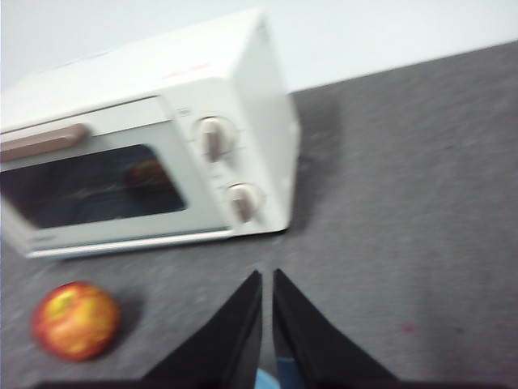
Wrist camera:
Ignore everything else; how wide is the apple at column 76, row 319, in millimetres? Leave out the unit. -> 77
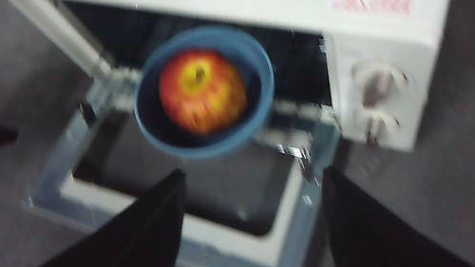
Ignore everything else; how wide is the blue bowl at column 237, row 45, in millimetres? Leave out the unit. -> 118
